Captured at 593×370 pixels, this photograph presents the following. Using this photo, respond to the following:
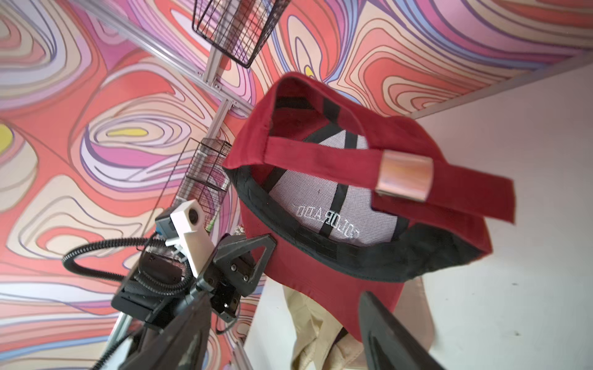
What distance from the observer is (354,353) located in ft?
0.947

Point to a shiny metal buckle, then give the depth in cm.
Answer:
(404, 175), 9.0 cm

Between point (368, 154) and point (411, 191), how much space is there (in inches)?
0.93

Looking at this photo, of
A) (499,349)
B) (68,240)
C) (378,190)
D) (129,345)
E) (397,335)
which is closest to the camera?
(397,335)

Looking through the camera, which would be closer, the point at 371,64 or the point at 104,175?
the point at 371,64

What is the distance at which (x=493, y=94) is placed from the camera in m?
0.376

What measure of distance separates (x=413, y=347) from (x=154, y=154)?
75.6 centimetres

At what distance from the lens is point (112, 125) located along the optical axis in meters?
0.607

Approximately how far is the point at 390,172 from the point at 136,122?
2.503 feet

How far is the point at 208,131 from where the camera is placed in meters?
0.717

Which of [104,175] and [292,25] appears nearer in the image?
[292,25]

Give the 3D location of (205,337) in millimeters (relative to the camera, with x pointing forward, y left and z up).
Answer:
(87, 34, -60)

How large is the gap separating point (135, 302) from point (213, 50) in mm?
562

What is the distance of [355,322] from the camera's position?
0.227 meters

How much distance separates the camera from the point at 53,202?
54.2cm

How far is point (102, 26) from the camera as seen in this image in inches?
23.85

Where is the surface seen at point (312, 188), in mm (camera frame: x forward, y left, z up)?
(246, -31, -4)

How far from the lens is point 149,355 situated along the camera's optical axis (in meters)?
0.061
